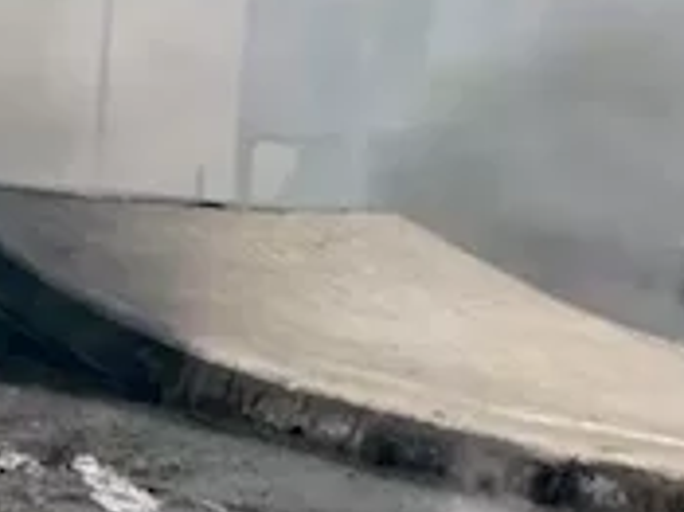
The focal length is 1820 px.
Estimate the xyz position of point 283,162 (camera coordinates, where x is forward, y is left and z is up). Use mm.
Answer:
(28912, 931, 1467)

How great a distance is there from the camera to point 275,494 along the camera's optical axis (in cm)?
590

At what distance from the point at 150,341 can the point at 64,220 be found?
1.62m

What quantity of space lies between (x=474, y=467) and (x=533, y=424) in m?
0.72

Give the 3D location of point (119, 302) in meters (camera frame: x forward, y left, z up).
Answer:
(8.40, 1.02, -0.21)

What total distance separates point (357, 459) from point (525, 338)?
2.68 meters

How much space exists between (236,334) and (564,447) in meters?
2.57

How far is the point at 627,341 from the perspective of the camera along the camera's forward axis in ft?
32.3

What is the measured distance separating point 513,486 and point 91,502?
5.15 ft

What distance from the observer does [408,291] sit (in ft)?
32.5

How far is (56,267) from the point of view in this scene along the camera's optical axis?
8606 mm

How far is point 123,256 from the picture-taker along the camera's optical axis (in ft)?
30.1

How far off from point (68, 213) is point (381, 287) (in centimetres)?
171

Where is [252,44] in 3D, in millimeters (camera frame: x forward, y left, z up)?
(26644, 1310, 3039)

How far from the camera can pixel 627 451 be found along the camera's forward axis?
6434 mm

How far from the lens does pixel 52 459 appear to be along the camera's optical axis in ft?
20.1

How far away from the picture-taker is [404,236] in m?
10.9

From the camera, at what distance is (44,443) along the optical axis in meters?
6.46
